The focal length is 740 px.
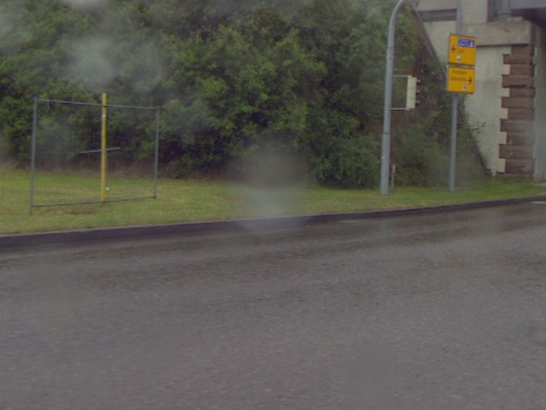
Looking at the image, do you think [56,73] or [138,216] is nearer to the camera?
[138,216]

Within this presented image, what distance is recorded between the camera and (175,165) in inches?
831

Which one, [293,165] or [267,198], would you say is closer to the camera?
[267,198]

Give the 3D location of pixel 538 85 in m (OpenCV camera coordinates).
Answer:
(10.86, -4.79, 31.91)

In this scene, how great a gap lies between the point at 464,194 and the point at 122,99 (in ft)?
33.7

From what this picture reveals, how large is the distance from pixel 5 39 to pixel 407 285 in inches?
759

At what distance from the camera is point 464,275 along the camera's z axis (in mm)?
9288

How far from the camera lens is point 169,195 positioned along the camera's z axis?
52.1 feet

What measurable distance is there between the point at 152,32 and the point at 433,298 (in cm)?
1765

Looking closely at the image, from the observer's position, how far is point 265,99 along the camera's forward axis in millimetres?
20813

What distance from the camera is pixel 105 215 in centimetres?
1219

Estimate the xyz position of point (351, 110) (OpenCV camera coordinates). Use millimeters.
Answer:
(2452, -2915, 23808)

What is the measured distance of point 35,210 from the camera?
1296 cm

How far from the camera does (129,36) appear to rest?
75.3 ft

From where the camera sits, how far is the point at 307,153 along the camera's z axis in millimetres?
21927

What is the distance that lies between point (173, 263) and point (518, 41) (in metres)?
24.4

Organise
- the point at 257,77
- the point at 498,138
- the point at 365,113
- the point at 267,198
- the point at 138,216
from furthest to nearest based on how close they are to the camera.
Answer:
1. the point at 498,138
2. the point at 365,113
3. the point at 257,77
4. the point at 267,198
5. the point at 138,216

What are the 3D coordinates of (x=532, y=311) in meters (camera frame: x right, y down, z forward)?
(2.40, 0.95, 7.33)

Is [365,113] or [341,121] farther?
[365,113]

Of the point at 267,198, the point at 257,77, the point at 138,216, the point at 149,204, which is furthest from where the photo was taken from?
the point at 257,77

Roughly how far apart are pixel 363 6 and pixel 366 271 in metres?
17.9

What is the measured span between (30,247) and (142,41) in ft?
46.9

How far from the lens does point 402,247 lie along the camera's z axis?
11664mm
